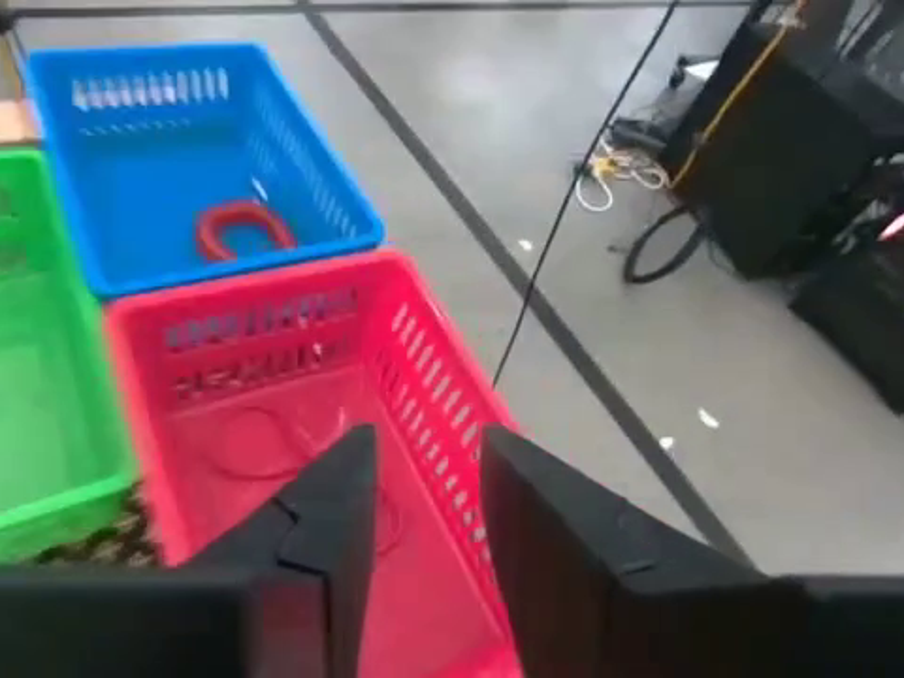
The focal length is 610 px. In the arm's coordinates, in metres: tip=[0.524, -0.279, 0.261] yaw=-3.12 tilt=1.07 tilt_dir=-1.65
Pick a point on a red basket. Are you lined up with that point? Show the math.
Red basket: at (349, 377)
Going straight down, the gripper lands at: (343, 633)
Offset right in the picture ≈ -0.004 m
Offset up in the picture ≈ 0.099 m
Picture right, in the arm's axes = (cos(yaw), sin(yaw)) = (cos(-3.12), sin(-3.12)) = (-1.000, -0.022)
Picture up, in the arm's axes = (-sin(yaw), cos(yaw)) = (0.022, -1.000)
Move = offset right · picture right + offset up · picture up = -0.004 · (-1.000, -0.022) + 0.099 · (0.022, -1.000) = (0.006, -0.099) m
New position = tip + move = (0.524, -0.279) + (0.006, -0.099) = (0.530, -0.378) m
Length of the move = √(0.006² + (-0.099)²) = 0.099 m
Lined up (within 0.02 m)? 0.099 ≥ 0.02, so no
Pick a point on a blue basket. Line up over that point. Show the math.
Blue basket: at (193, 140)
Going straight down, the gripper lands at: (343, 633)
Offset right in the picture ≈ -0.095 m
Offset up in the picture ≈ 0.235 m
Picture right, in the arm's axes = (cos(yaw), sin(yaw)) = (cos(-3.12), sin(-3.12)) = (-1.000, -0.022)
Picture up, in the arm's axes = (-sin(yaw), cos(yaw)) = (0.022, -1.000)
Move = offset right · picture right + offset up · picture up = -0.095 · (-1.000, -0.022) + 0.235 · (0.022, -1.000) = (0.100, -0.233) m
New position = tip + move = (0.524, -0.279) + (0.100, -0.233) = (0.624, -0.512) m
Length of the move = √(0.100² + (-0.233)²) = 0.254 m
Lined up before moving (within 0.02 m)? 0.254 ≥ 0.02, so no
